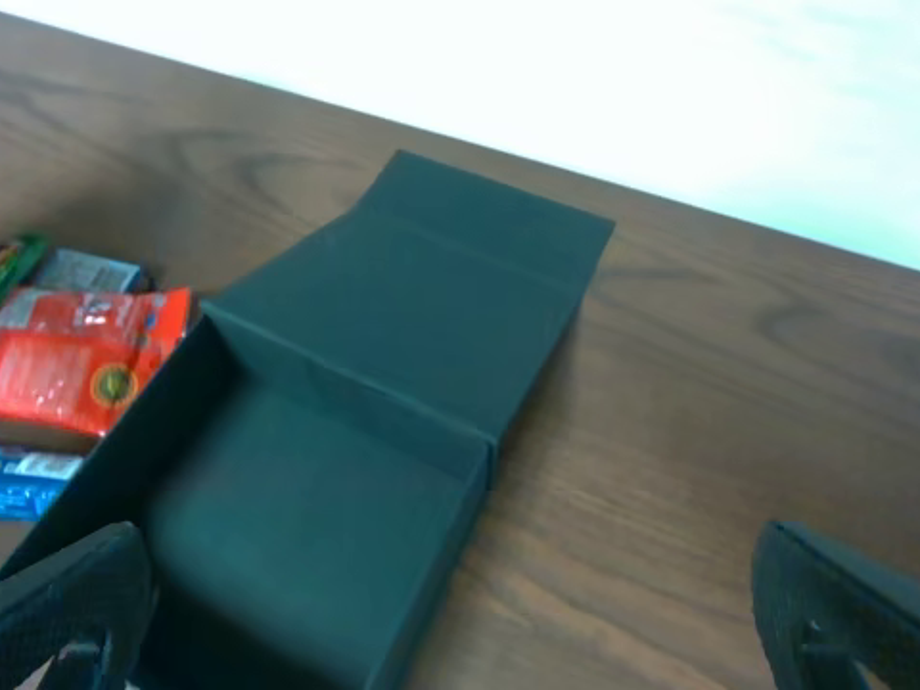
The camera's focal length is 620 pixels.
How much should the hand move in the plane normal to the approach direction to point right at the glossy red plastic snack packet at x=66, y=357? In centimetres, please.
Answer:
left by 25.2 centimetres and down by 11.0 centimetres
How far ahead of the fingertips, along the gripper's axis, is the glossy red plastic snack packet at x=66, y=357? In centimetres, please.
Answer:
29.7 centimetres
